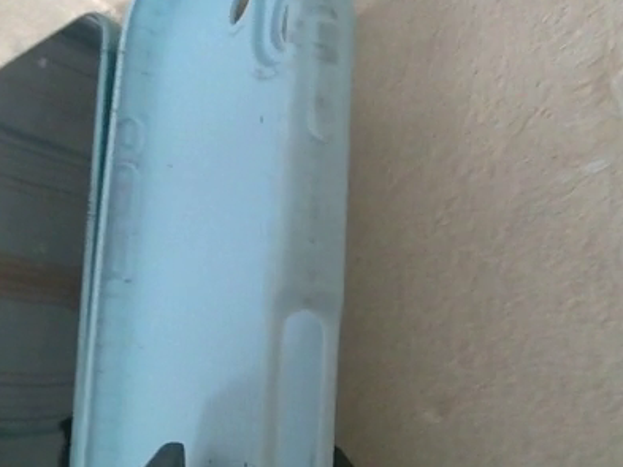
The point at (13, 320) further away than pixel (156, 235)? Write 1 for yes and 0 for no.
1
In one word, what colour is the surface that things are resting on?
Tan
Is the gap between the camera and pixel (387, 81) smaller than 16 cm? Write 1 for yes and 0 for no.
1
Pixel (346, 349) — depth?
10.4 cm
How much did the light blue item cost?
Can't tell from the photo.
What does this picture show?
A close view of a pale blue phone case lying open side up on a tan surface, with a dark, glossy slab that looks like a phone beside it on the left.
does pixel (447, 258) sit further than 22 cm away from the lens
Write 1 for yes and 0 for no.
0
